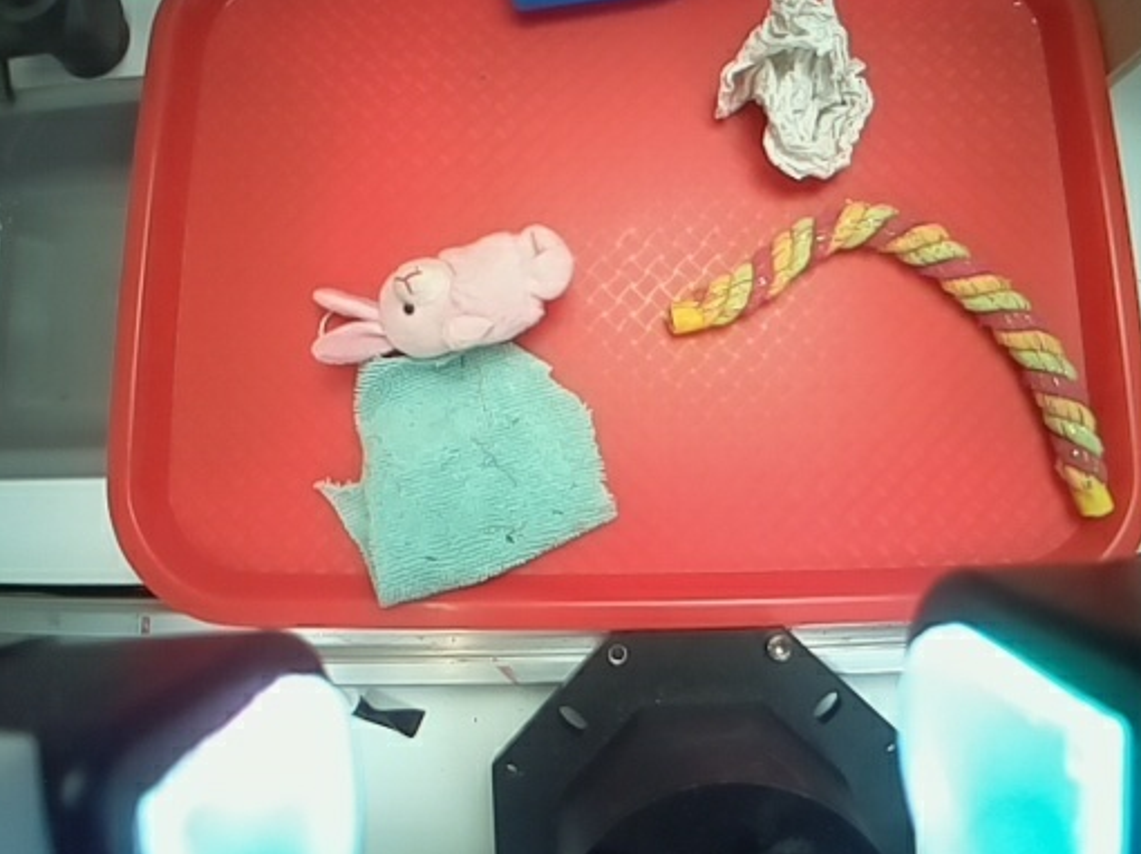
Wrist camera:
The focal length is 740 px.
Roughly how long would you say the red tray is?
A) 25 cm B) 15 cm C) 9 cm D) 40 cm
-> D)
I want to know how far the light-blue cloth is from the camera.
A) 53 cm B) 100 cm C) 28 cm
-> C)
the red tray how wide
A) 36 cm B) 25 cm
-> B)
